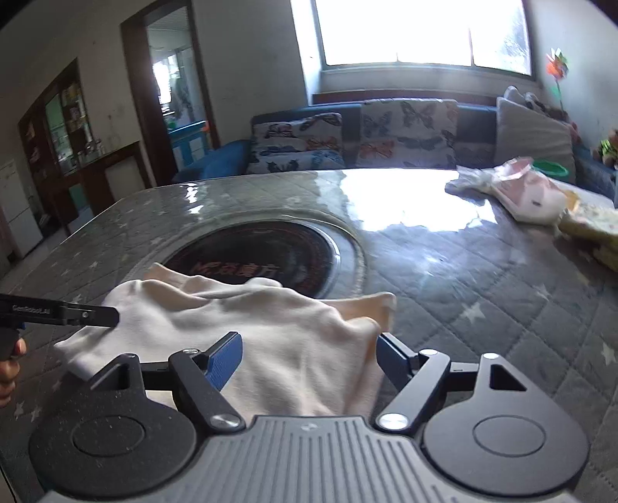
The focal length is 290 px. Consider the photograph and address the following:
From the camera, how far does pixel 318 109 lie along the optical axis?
169.9 cm

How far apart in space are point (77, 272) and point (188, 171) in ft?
3.945

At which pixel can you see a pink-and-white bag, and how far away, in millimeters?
[529, 190], 278 millimeters

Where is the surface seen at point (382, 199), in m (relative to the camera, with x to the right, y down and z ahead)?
(0.110, -0.099, 0.409)

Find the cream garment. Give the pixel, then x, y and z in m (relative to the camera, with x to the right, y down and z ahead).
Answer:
(270,329), at (-0.025, 0.041, 0.184)

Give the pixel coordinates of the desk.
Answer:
(463, 290)

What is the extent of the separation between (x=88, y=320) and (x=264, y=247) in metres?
0.219

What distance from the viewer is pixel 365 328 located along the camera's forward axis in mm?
175

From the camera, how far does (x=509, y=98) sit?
131.4 centimetres

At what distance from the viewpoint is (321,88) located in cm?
214.1

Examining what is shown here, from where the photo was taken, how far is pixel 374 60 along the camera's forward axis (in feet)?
6.769

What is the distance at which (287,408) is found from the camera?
5.26 inches

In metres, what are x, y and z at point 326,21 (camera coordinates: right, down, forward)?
(0.163, -2.251, 1.926)

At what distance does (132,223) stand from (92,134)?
299.8cm

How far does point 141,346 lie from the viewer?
19.1 cm

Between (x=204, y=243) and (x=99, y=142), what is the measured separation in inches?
120.12

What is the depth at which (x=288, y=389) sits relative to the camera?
14.1 centimetres

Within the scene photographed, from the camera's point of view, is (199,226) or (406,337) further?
(199,226)

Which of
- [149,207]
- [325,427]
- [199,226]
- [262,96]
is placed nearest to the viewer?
[325,427]

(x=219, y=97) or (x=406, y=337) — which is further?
(x=219, y=97)
